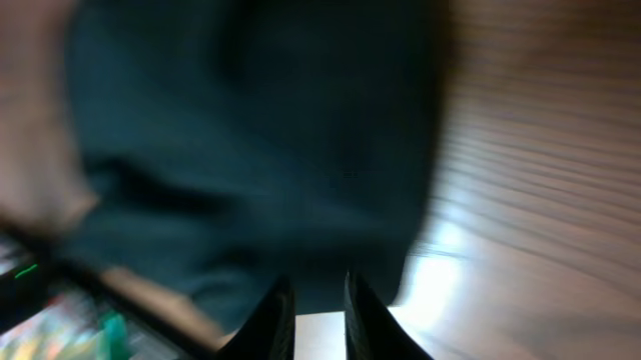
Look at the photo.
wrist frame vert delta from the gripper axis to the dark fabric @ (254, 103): 3.5 centimeters up
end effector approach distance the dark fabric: 10.7 centimeters
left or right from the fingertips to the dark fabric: left
